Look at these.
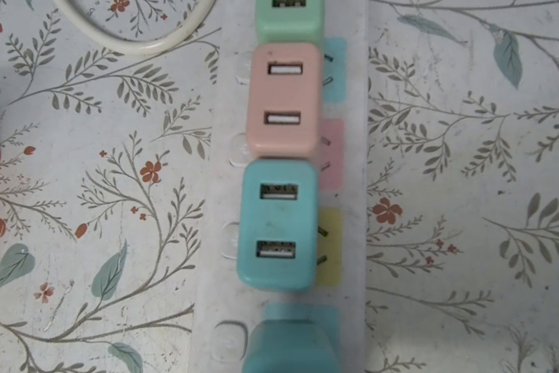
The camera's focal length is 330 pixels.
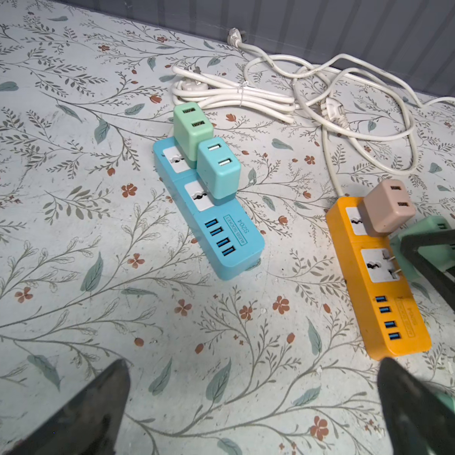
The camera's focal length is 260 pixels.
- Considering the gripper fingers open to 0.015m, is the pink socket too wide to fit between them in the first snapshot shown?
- yes
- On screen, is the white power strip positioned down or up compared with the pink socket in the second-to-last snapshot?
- down
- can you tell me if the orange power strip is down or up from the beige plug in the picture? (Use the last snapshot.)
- down
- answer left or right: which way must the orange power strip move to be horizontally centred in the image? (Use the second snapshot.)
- left
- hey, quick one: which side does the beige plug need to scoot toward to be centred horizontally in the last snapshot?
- left
